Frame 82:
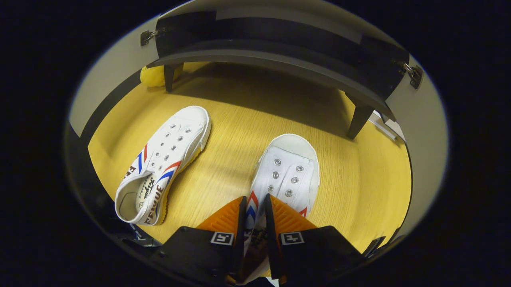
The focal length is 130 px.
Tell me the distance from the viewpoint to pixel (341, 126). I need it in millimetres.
Roughly 231 mm from the viewpoint.
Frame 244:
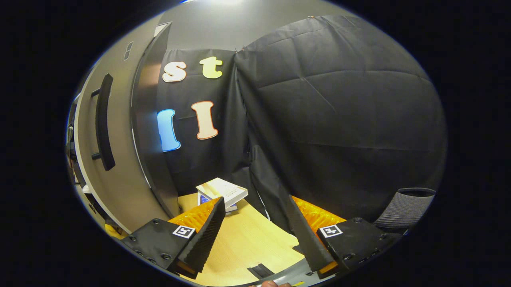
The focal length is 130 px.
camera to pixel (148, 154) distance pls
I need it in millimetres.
273 mm from the camera.
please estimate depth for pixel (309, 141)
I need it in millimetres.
Around 568 mm.
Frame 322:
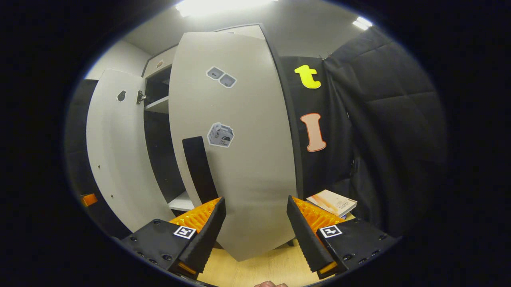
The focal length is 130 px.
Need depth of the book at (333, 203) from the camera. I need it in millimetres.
I'd say 524 mm.
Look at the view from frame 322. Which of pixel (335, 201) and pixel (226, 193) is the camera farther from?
That would be pixel (335, 201).
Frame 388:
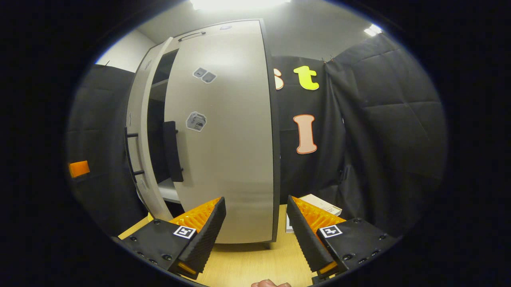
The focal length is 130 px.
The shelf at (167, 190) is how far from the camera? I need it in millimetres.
That's 378 mm.
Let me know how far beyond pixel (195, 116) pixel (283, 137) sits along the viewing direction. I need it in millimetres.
542 mm behind.
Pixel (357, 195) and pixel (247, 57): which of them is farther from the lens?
Probably pixel (357, 195).
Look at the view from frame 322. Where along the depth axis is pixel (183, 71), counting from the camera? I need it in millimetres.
Roughly 233 mm.
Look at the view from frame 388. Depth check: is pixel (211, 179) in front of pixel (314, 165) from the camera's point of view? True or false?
True.
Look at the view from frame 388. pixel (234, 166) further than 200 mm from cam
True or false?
True.
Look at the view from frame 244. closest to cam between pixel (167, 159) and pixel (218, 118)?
Should be pixel (167, 159).
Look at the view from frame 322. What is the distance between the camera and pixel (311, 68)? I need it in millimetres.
Roughly 790 mm from the viewpoint.
